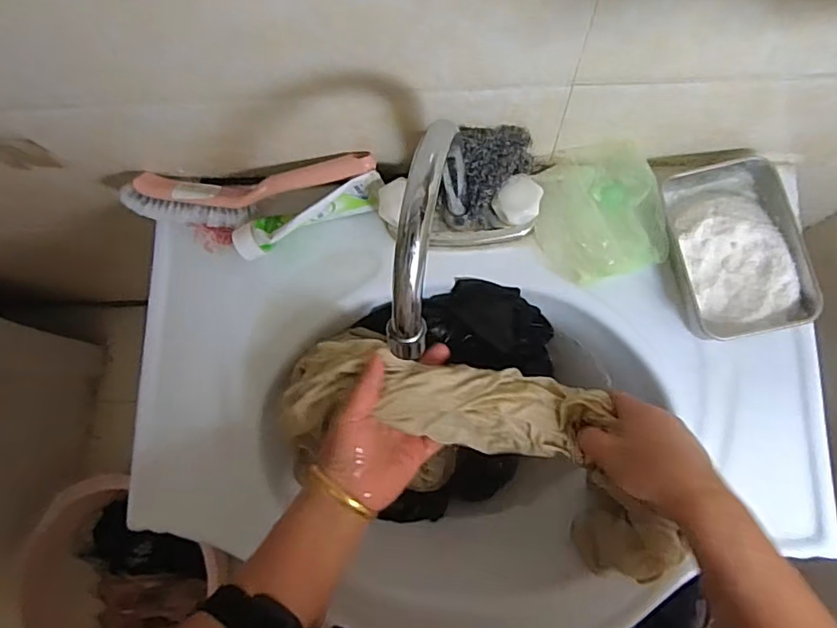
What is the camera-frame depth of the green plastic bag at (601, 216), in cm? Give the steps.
Opposite edges: (599, 147), (598, 282)
Physical span parallel to the image plane: about 12.1 cm
Span in the image = sqrt((599 - 598)^2 + (282 - 147)^2) = 135 px
Focal length: about 560 px
Distance = focal length * physical span / span in the image = 560 * 12.1 / 135 = 50.2 cm
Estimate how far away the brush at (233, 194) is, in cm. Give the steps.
Opposite edges: (119, 192), (375, 169)
Physical span parallel to the image plane: about 23.8 cm
Span in the image = sqrt((375 - 119)^2 + (192 - 169)^2) = 257 px
Distance = focal length * physical span / span in the image = 560 * 23.8 / 257 = 51.9 cm
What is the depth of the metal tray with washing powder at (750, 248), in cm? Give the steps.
Opposite edges: (720, 161), (757, 334)
Physical span parallel to the image plane: about 15.2 cm
Span in the image = sqrt((757 - 720)^2 + (334 - 161)^2) = 177 px
Distance = focal length * physical span / span in the image = 560 * 15.2 / 177 = 48.1 cm
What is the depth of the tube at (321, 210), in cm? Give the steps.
Opposite edges: (234, 248), (382, 186)
Physical span parallel to the image plane: about 14.7 cm
Span in the image = sqrt((382 - 234)^2 + (248 - 186)^2) = 160 px
Distance = focal length * physical span / span in the image = 560 * 14.7 / 160 = 51.5 cm
